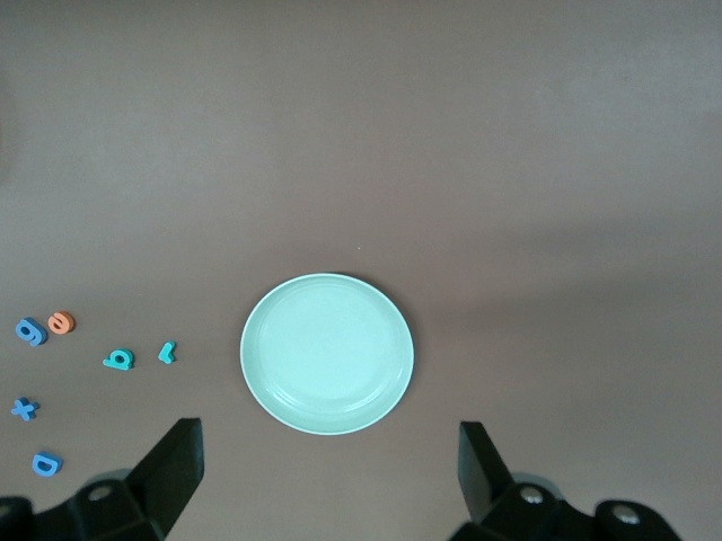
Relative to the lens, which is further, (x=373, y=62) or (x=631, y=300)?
(x=631, y=300)

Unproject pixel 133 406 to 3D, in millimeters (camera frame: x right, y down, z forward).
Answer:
(-292, 170, 550)

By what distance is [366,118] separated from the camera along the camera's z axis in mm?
467

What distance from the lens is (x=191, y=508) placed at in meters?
0.581

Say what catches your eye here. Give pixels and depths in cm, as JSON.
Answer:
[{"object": "green plate", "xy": [328, 354], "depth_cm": 52.2}]

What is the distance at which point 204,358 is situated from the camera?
1.748ft

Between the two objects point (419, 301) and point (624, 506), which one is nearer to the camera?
point (624, 506)

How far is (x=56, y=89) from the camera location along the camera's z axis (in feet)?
1.544

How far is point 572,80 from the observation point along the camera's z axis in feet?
1.485

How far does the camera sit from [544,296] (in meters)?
0.502

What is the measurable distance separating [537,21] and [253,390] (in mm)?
504

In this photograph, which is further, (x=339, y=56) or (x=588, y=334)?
(x=588, y=334)

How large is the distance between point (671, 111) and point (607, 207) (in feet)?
0.381

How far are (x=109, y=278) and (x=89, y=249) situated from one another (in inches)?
1.59

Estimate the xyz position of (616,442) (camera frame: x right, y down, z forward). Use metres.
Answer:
(0.314, 0.212, 0.538)

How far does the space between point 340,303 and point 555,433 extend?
12.33 inches

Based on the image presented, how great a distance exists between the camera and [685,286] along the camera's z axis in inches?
19.45

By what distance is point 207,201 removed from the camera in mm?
491
